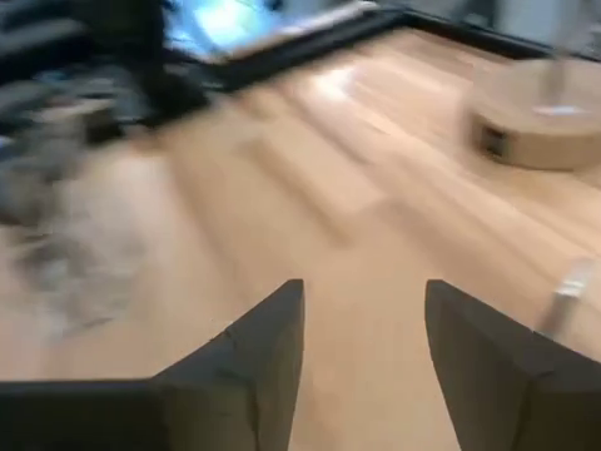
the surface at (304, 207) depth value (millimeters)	349
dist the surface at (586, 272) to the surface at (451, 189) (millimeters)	116
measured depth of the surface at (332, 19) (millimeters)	659
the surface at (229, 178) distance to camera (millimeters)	407
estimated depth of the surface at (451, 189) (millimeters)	325
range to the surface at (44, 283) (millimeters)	325
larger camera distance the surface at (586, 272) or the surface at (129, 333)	surface at (129, 333)
